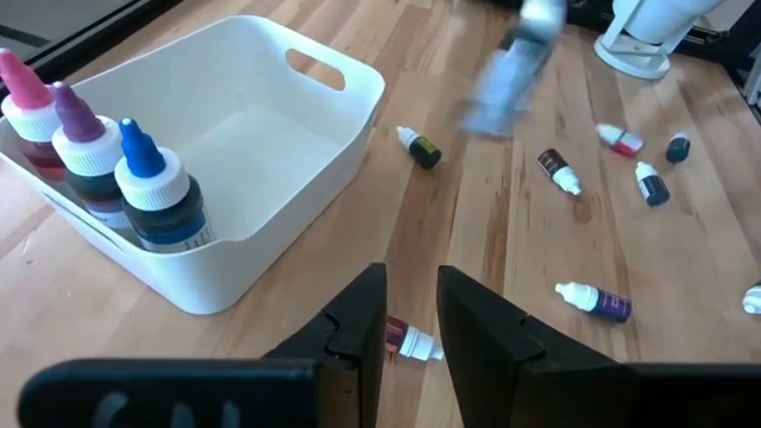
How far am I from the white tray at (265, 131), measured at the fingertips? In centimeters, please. approx 26.9 centimeters
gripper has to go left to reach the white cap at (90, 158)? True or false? True.
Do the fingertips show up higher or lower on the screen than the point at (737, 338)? In the shot, the fingertips appear higher than the point at (737, 338).
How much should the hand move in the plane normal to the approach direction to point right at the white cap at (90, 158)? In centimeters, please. You'd move 14.2 centimeters left and 2.2 centimeters up.
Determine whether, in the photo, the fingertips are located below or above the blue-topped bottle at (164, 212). In the photo, the fingertips are below the blue-topped bottle at (164, 212).
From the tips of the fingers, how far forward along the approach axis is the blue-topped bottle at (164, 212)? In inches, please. Estimated 2.7 inches.
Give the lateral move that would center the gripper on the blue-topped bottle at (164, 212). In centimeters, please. Approximately 11.0 centimeters left.
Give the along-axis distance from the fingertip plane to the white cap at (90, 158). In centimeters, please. About 7.3 centimeters along the axis.
